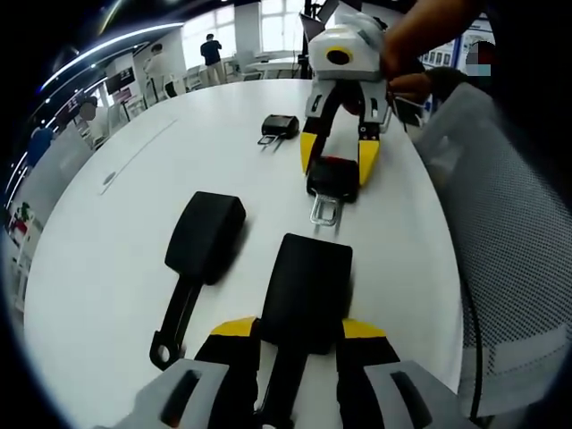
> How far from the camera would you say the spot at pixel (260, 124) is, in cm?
29.5 centimeters
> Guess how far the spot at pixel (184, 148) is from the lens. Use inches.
10.3 inches
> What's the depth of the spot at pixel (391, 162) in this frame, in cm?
23.2 centimeters
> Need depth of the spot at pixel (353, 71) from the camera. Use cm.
14.7 centimeters
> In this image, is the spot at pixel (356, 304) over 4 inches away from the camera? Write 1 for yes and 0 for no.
1
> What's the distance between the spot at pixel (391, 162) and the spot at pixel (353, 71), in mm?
137 millimeters
